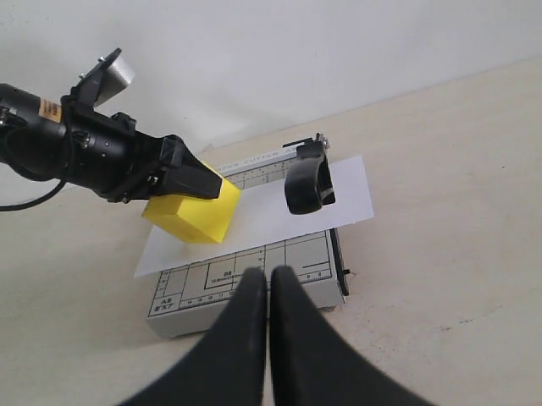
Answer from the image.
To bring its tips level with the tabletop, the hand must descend 0.211 m.
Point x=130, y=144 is 0.176 m above the tabletop.
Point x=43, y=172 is 0.194 m above the tabletop.
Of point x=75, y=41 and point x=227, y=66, point x=227, y=66 is lower.
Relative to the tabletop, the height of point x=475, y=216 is 0.000 m.
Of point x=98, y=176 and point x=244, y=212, point x=98, y=176 is higher.
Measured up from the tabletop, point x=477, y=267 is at 0.000 m.
